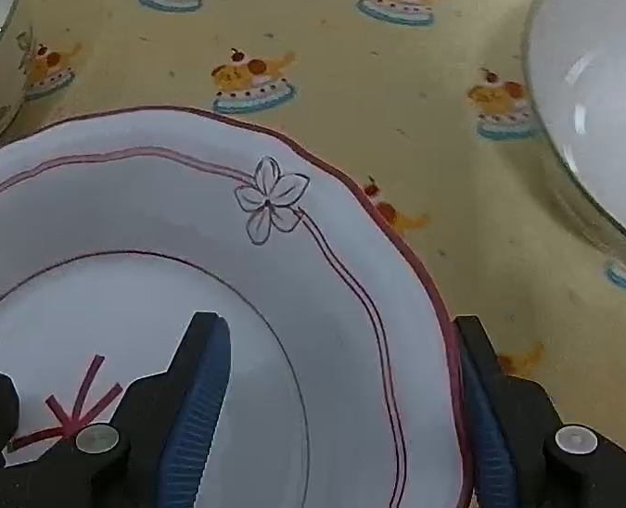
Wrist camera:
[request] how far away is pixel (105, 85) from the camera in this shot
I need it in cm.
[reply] approximately 25.6 centimetres
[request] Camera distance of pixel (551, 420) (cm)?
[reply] approximately 8.4 centimetres
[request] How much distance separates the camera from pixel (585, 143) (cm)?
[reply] approximately 20.3 centimetres
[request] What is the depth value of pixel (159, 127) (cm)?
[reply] approximately 14.2 centimetres
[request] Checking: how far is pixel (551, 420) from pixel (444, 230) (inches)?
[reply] approximately 5.4 inches
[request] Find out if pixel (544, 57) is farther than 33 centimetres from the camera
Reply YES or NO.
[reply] NO
